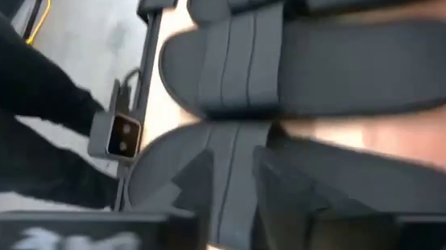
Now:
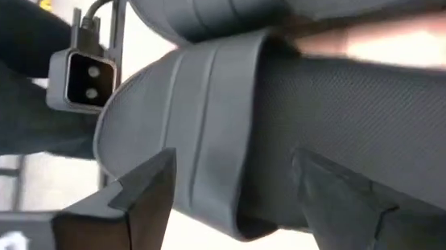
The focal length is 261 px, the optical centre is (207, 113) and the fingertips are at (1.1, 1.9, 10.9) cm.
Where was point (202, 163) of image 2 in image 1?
[227, 205]
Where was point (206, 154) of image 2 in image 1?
[227, 199]
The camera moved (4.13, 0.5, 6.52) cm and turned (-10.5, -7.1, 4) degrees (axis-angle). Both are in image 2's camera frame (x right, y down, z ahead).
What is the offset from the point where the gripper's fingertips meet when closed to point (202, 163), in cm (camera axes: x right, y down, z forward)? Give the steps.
In image 1: (227, 205)
Lens distortion: small
With the camera's turn undone = (227, 205) rotated by (10.5, 7.1, -4) degrees = (263, 152)
Disparity in x = 263 − 202 = 61 px
Pixels from centre = 263 − 207 = 56 px
Depth = (focal length × move right − pixels from centre × move ahead) / disparity = (261 × 4.13 − 56 × 6.52) / 61 = (1077.93 − 365.12) / 61 = 712.81 / 61 = 11.7 cm
Right of the camera = (x − centre x) × depth / focal length = (202 − 207) × 11.7 / 261 = -0.2 cm
Down from the camera = (y − centre y) × depth / focal length = (163 − 113) × 11.7 / 261 = 2.2 cm
Offset = (right, down, depth) − fingertips = (-0.2, 2.2, 11.7) − (1.1, 1.9, 10.9) = (-1.3, 0.3, 0.8) cm
Between the fingers? maybe
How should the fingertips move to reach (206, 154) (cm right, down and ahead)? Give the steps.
In image 1: (227, 199)
Lens distortion: small
With the camera's turn undone = (227, 199) rotated by (10.5, 7.1, -4) degrees = (263, 147)
Disparity in x = 263 − 206 = 57 px
Pixels from centre = 263 − 207 = 56 px
Depth = (focal length × move right − pixels from centre × move ahead) / disparity = (261 × 4.13 − 56 × 6.52) / 57 = (1077.93 − 365.12) / 57 = 712.81 / 57 = 12.5 cm
Right of the camera = (x − centre x) × depth / focal length = (206 − 207) × 12.5 / 261 = 0.0 cm
Down from the camera = (y − centre y) × depth / focal length = (154 − 113) × 12.5 / 261 = 2.0 cm
Offset = (right, down, depth) − fingertips = (0.0, 2.0, 12.5) − (1.1, 1.9, 10.9) = (-1.1, 0.1, 1.6) cm
Between the fingers? maybe
